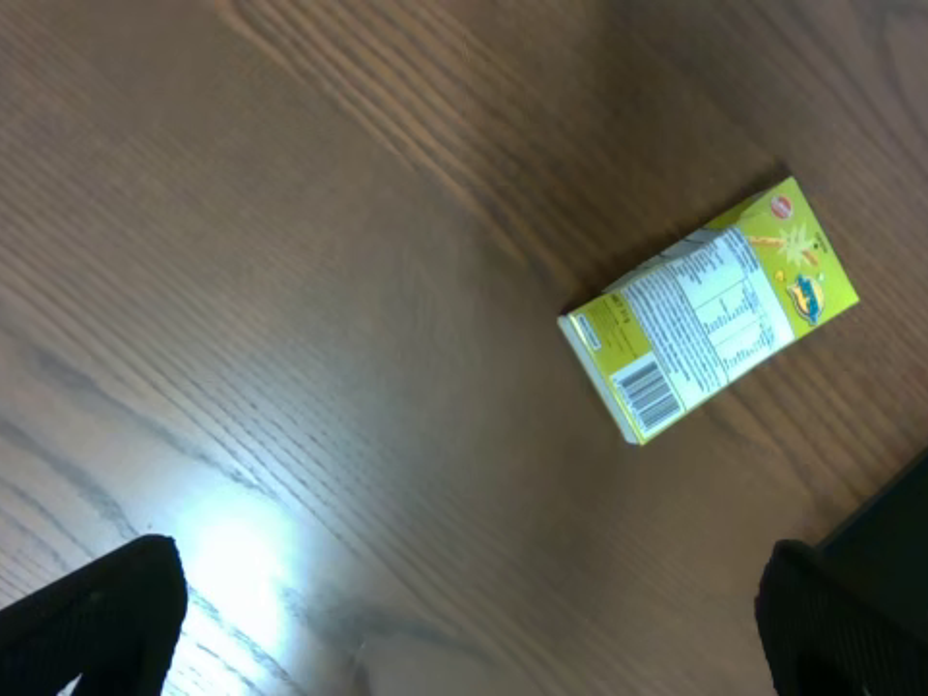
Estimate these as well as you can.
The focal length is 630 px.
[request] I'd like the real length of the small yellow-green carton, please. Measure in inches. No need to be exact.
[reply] approx. 6 inches
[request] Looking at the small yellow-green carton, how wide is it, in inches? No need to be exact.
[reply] approx. 3 inches
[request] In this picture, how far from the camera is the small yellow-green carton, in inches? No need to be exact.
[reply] approx. 13 inches
